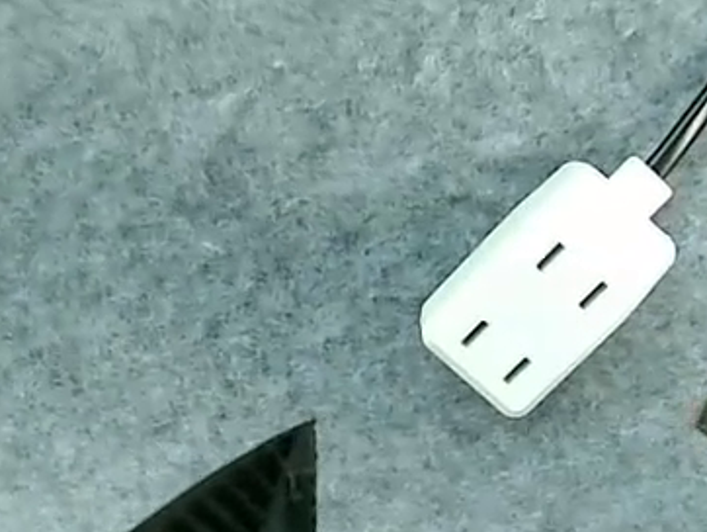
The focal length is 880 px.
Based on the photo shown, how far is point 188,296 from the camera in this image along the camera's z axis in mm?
200

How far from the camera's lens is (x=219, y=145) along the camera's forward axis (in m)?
0.19

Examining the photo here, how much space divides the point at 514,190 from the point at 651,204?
0.03 m

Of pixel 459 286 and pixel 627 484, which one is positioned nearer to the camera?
pixel 459 286

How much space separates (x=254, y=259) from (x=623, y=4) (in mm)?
93

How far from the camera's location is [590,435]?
0.20m

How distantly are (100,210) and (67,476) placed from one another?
0.219 ft

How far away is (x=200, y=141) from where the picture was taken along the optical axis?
0.19 meters

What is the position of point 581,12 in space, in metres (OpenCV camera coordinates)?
(0.046, -0.051, 0.181)

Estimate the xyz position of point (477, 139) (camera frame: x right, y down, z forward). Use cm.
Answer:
(2.6, -2.7, 18.9)

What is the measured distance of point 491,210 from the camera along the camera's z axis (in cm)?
19.2

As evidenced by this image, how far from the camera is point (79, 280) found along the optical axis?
201mm

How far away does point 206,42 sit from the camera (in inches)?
7.37

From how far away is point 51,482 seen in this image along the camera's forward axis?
214 mm

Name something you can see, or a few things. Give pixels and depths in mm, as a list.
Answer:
- white plastic outlet socket (547, 288): 176 mm

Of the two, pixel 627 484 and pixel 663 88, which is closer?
pixel 663 88

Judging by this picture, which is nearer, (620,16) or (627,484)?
(620,16)
